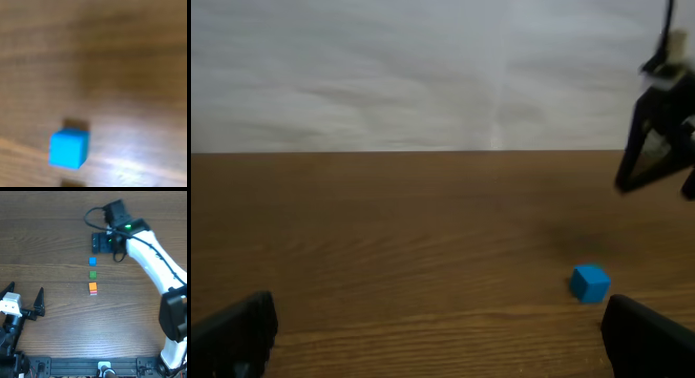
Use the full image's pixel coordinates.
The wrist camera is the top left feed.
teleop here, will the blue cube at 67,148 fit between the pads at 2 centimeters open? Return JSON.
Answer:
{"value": false}
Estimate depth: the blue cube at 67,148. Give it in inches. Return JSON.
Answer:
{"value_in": 7.3}
